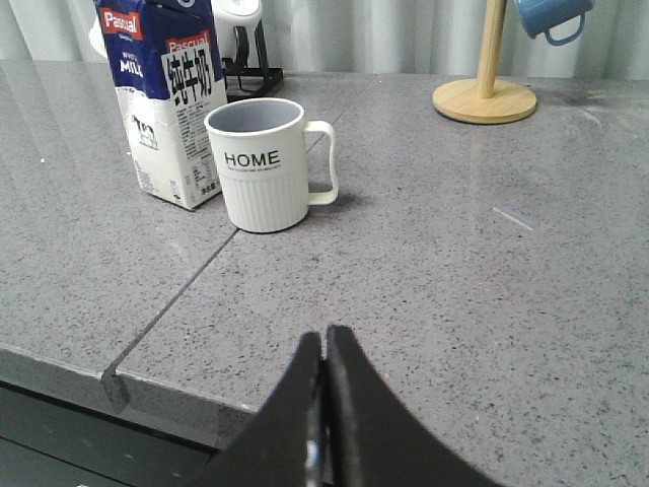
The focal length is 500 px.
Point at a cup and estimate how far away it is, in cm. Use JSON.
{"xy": [258, 142], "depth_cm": 37.6}
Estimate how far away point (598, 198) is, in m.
0.436
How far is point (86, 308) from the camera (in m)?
0.369
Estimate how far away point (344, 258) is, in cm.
39.5
